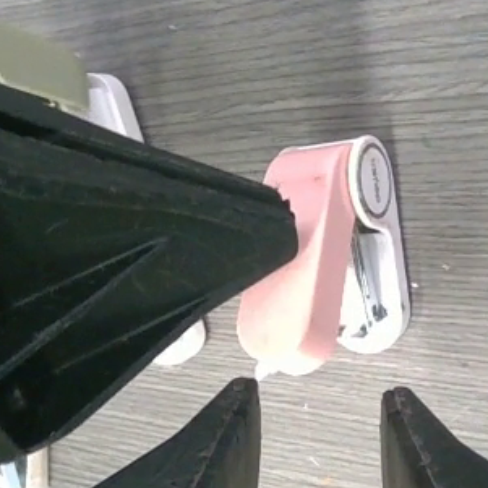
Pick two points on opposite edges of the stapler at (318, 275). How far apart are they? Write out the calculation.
Real size ~ 5.8 cm
Edge pixels: (302, 148), (329, 355)
Apparent size = sqrt((329 - 302)**2 + (355 - 148)**2) = 209 px
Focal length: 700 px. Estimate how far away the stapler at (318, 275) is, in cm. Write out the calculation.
Depth = focal length * real size / apparent size = 700 * 5.8 / 209 = 19.4 cm
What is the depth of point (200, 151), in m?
0.237
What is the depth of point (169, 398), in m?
0.278
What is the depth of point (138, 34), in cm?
23.5
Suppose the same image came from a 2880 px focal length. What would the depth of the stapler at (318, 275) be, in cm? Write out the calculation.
Depth = focal length * real size / apparent size = 2880 * 5.8 / 209 = 79.9 cm
